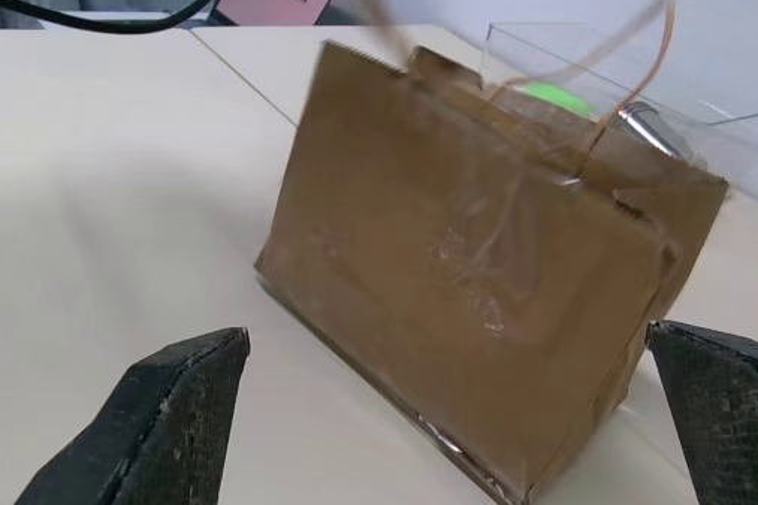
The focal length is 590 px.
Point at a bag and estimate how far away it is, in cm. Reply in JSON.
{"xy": [488, 275], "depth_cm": 24.7}
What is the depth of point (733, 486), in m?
0.08
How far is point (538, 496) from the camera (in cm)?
25.7
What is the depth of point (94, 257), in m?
0.34
